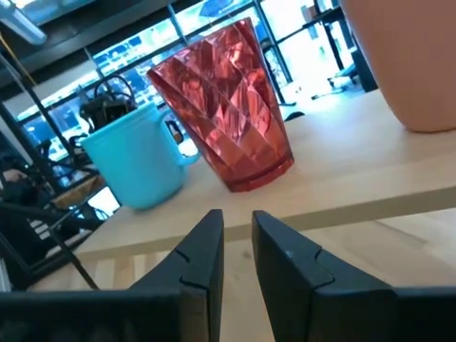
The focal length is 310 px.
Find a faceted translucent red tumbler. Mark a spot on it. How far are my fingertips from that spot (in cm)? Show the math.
Where the fingertips would meet: at (245, 223), depth ≈ 10.9 cm
Faceted translucent red tumbler: at (231, 104), depth ≈ 21.5 cm
Ahead = object depth − fingertip depth = 21.5 − 10.9 = 10.6 cm
Right of the fingertips ≈ 0.0 cm
Down from the fingertips ≈ -6.4 cm
Total distance = √(ahead² + right² + down²) = √(10.6² + 0.0² + (-6.4)²) = 12.4 cm
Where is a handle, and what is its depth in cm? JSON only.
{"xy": [185, 159], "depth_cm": 31.8}
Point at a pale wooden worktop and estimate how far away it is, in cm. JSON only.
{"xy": [445, 248], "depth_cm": 28.0}
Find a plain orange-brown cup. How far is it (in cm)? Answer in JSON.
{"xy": [431, 57], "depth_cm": 16.0}
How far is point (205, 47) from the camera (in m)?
0.203
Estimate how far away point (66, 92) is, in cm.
439.7
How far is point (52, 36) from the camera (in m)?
4.258
